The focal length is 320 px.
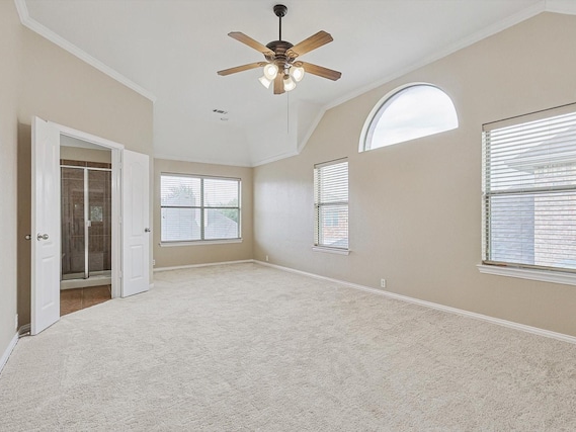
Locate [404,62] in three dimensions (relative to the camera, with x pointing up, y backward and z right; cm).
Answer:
(202, -410, 154)

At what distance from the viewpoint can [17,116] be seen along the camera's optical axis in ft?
10.7

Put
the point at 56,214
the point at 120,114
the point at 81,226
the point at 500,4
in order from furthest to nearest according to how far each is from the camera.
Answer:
the point at 81,226 > the point at 120,114 > the point at 56,214 > the point at 500,4

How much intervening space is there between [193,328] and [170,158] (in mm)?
4850

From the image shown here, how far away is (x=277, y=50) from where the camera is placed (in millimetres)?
2951

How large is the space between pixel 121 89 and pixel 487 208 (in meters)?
5.15

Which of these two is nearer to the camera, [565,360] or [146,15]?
[565,360]

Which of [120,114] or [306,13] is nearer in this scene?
[306,13]

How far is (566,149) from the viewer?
2.93 meters

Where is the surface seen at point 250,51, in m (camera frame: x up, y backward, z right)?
(1.99, -3.85, -0.45)

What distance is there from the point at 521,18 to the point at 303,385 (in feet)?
13.2

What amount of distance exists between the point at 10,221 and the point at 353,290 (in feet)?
14.0

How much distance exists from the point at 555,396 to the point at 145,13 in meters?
4.64

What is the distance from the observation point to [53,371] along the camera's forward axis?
2.53m

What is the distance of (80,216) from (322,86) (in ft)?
16.9

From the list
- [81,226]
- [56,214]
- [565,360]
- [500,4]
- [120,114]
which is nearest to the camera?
[565,360]

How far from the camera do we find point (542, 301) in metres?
3.03

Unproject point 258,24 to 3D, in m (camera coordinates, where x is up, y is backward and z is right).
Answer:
(2.00, -3.33, -0.30)

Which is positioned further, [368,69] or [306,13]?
[368,69]

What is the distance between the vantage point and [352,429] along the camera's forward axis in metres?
1.77

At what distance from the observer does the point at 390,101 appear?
4.73 m

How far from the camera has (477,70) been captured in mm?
3537

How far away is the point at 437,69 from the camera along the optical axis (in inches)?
155
